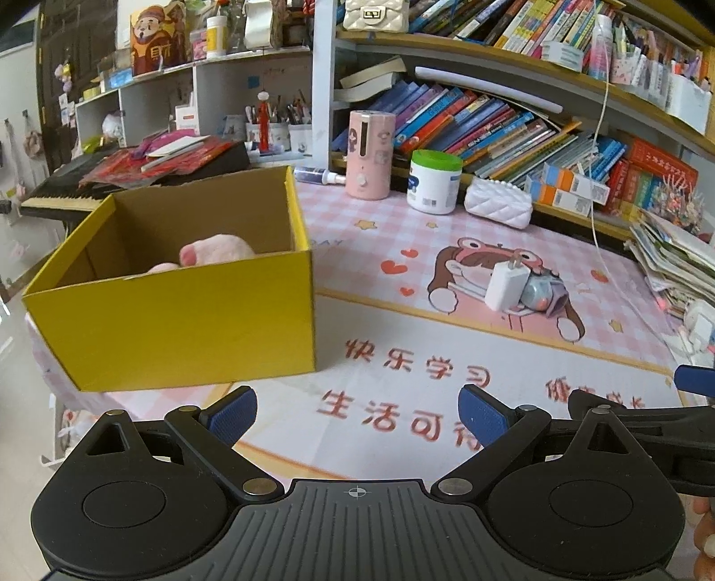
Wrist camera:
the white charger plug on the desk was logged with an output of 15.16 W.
Estimate depth: the surface at (208, 77). No need to be exact.
Around 71 centimetres

Range to the yellow box near (178, 313)? No need to be exact.
Around 21 centimetres

If I'm looking through this camera, how far away is the surface at (503, 170)? No need to be exact.
Around 62 centimetres

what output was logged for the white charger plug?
the white charger plug's output was logged as 15.16 W.

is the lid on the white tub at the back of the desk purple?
no, the lid on that tub is green.

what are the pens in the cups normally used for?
writing or drawing

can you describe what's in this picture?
a black gripper reaches over a desk with a pink checked cartoon mat, an open box holding something pink and soft, and shelves packed with books and pens behind it.

If you stretched a string from the yellow box near (178, 313) straight to the surface at (512, 168), how long would it be? No need to be exact.
Around 68 centimetres

